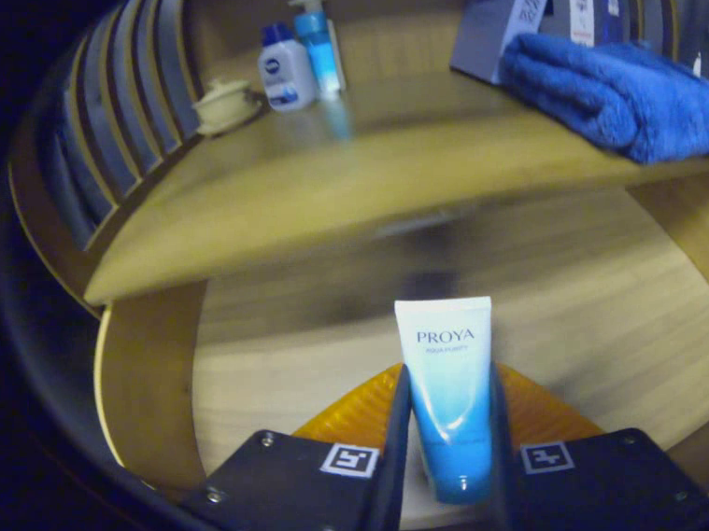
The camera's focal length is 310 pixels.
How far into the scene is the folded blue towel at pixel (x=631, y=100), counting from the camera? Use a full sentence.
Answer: Along the camera's viewing axis, the folded blue towel at pixel (x=631, y=100) is 80 mm out.
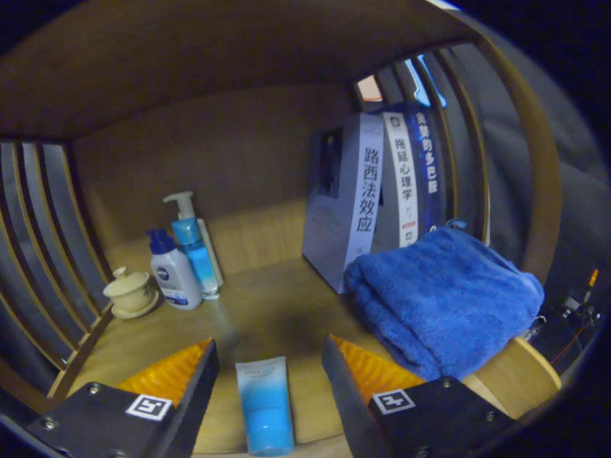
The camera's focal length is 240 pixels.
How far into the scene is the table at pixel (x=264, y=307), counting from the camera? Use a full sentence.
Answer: Along the camera's viewing axis, the table at pixel (x=264, y=307) is 292 mm out.
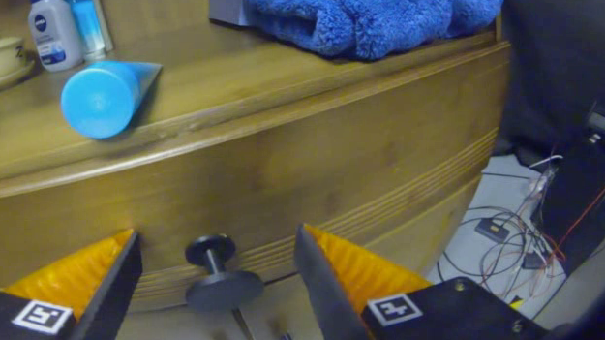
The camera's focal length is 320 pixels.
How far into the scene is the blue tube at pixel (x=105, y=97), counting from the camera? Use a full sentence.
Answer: Along the camera's viewing axis, the blue tube at pixel (x=105, y=97) is 96 mm out.
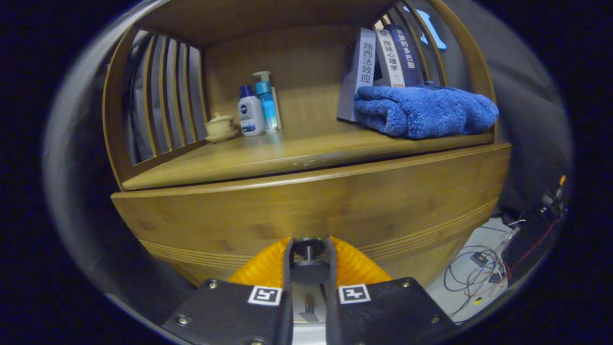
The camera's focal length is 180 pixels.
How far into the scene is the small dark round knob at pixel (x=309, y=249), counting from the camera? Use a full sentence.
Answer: Along the camera's viewing axis, the small dark round knob at pixel (x=309, y=249) is 135 mm out.
